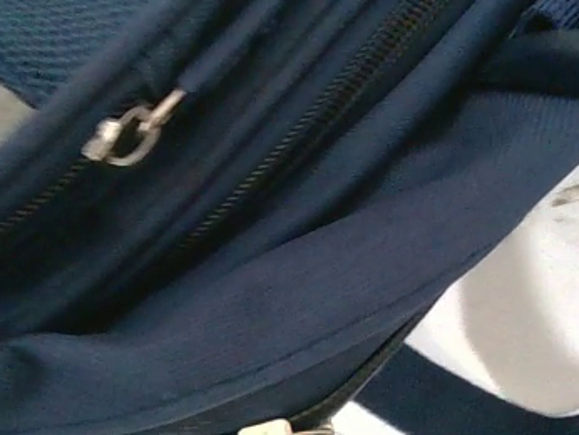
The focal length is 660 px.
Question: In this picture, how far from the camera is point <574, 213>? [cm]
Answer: 18.2

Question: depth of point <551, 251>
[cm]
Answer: 18.1

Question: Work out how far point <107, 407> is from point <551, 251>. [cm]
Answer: 13.9

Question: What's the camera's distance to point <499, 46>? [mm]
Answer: 109

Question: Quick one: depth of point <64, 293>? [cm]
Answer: 9.3

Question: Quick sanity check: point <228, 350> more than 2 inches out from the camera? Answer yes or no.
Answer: yes

